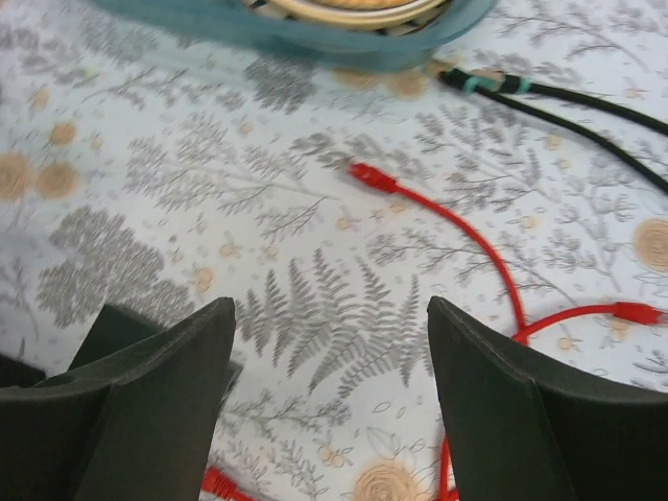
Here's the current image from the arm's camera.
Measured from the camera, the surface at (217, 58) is 0.328 m away.
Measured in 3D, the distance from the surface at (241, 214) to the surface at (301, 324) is 0.092 m.
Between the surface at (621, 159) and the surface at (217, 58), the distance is 0.321 m.
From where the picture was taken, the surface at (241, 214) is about 0.305 m away.
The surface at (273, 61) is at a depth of 0.326 m.
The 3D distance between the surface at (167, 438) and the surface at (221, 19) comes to 0.291 m.
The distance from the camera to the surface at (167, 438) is 0.091 m.
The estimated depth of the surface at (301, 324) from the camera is 0.291 m.
